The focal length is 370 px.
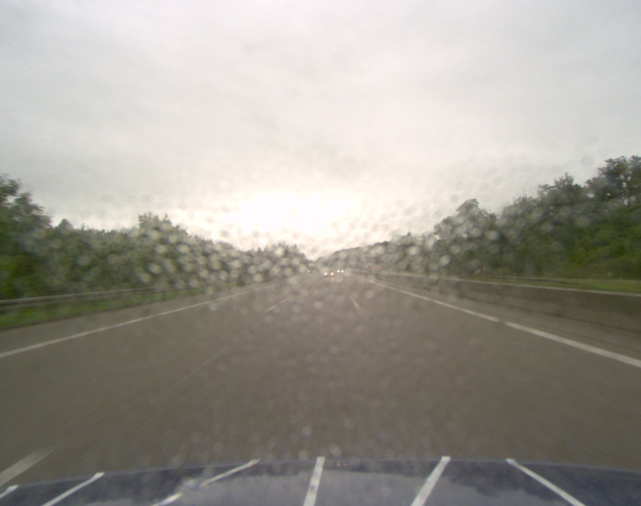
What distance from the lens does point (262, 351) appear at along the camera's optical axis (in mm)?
7592

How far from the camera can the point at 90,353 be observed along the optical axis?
25.7ft

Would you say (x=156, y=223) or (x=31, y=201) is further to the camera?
(x=156, y=223)

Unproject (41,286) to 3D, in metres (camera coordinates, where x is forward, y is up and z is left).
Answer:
(18.47, -1.70, 13.99)

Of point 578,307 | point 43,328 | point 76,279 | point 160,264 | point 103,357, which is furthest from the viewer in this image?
point 160,264

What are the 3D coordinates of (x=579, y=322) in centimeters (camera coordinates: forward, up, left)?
(983, -189, -699)

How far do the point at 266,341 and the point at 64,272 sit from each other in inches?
779

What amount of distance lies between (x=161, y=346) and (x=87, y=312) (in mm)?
8558

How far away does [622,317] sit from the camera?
8.59 meters

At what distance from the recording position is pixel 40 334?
1034 centimetres

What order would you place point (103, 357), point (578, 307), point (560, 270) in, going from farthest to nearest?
point (560, 270)
point (578, 307)
point (103, 357)

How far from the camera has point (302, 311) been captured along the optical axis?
14663 mm

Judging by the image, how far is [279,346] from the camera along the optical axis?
7.97 m

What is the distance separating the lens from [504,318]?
11272mm

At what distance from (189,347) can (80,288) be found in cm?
1656

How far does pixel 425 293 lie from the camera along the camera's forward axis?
73.3 ft

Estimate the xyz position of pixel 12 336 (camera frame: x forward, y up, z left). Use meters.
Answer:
(10.24, -2.35, 8.64)

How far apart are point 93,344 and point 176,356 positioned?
9.50ft

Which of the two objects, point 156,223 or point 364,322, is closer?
point 364,322

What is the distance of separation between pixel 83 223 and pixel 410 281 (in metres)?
47.3

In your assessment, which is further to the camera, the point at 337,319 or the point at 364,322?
the point at 337,319

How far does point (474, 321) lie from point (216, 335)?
7.43m

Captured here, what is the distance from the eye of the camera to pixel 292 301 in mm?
19290
